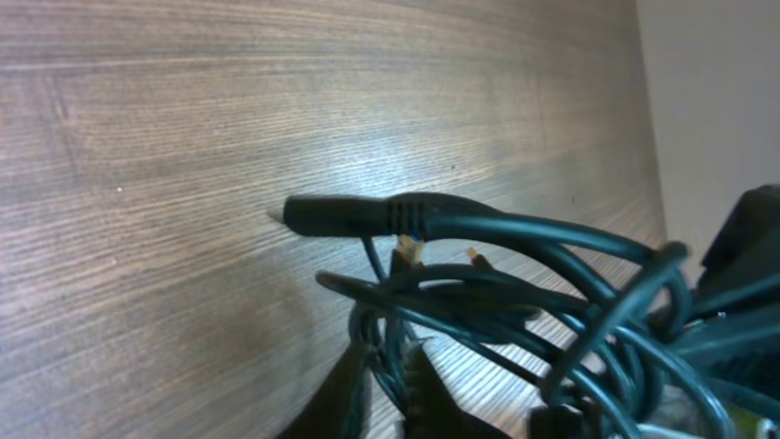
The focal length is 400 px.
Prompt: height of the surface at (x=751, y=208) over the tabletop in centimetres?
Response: 19.8 cm

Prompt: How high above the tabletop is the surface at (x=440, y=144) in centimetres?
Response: 0.0 cm

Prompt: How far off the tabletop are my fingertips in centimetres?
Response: 14.5 cm

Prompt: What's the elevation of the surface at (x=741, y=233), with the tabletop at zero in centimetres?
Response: 19.4 cm

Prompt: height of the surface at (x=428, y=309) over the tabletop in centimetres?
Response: 12.8 cm

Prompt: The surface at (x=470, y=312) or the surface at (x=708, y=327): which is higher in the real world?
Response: the surface at (x=708, y=327)

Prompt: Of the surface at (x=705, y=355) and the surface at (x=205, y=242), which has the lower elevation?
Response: the surface at (x=205, y=242)

